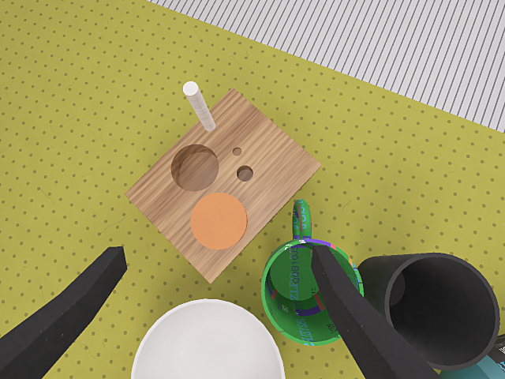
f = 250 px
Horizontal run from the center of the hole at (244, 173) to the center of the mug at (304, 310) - 108 millimetres
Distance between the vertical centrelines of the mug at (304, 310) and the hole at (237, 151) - 130 millimetres
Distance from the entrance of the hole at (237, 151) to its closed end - 4 millimetres
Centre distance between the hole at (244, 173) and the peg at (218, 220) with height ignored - 48 millimetres
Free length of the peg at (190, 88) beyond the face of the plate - 65 millimetres
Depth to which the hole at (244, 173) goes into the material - 16 millimetres
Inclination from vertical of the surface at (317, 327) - 2 degrees
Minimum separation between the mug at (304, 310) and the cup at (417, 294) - 13 millimetres
